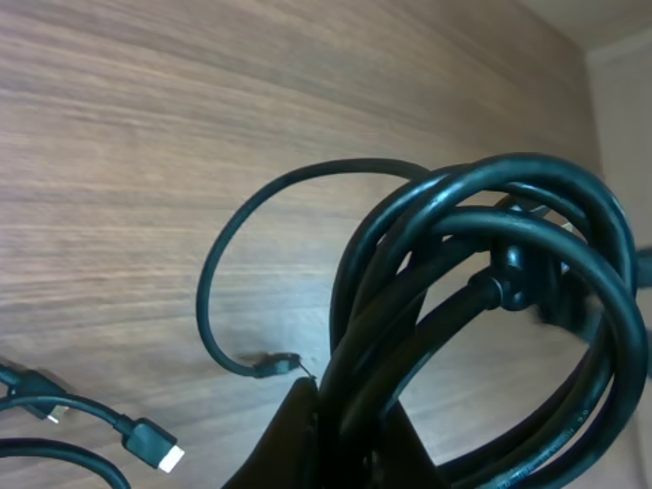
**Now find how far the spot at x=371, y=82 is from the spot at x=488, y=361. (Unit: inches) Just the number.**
12.3

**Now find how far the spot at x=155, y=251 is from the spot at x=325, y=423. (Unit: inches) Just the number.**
8.4

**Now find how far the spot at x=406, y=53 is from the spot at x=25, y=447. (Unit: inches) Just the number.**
17.1

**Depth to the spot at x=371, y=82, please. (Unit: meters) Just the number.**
0.405

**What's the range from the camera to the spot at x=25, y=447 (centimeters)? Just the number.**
21.6

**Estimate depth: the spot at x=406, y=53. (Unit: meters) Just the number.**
0.444

